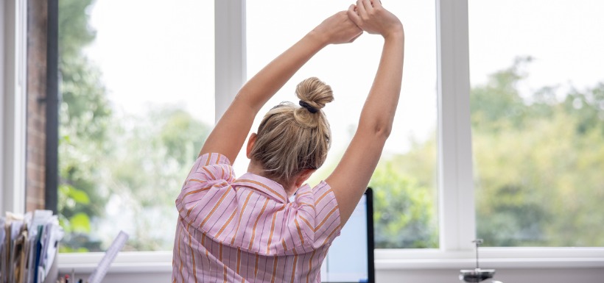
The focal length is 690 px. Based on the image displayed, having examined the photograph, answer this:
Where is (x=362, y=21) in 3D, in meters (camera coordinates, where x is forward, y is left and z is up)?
(1.24, -0.11, 0.22)

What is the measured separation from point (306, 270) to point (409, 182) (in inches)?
63.6

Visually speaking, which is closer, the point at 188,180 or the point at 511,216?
the point at 188,180

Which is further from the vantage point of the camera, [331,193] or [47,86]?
[47,86]

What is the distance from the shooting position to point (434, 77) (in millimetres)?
2666

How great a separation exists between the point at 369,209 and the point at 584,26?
4.15ft

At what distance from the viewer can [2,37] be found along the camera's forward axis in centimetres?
262

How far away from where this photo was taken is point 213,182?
110 centimetres

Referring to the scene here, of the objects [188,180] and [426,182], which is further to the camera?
[426,182]

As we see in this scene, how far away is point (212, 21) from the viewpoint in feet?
8.84

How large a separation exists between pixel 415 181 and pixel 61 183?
4.51ft

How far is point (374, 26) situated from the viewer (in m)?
1.22

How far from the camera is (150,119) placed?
2680 millimetres

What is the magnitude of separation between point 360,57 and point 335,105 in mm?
211

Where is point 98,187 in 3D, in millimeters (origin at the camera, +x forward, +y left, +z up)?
(2660, 789, -180)

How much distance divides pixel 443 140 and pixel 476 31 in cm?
46

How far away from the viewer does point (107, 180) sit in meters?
2.66

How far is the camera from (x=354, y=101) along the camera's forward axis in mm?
2650

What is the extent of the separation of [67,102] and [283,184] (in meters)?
1.82

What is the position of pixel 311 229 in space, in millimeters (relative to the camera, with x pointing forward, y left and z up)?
(1016, -15, -131)

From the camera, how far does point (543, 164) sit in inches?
104
